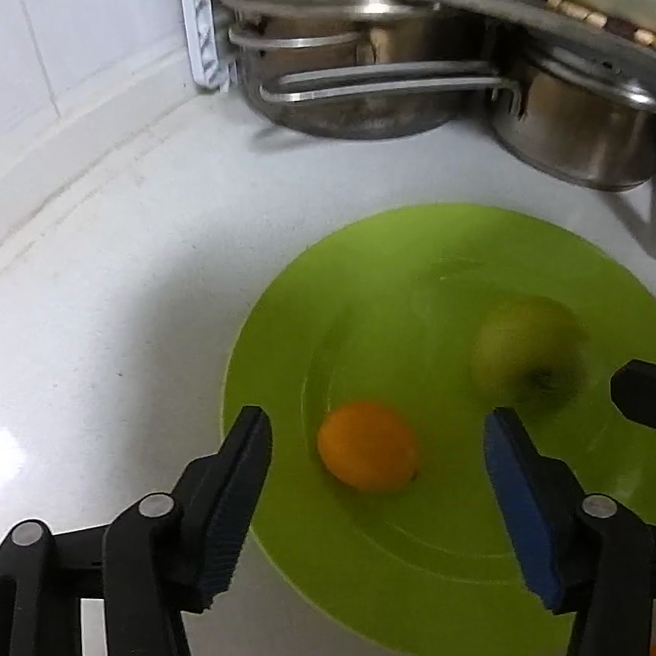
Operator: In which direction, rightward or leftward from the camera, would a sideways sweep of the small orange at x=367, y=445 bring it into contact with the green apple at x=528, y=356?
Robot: rightward
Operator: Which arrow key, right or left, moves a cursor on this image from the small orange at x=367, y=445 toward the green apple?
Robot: right
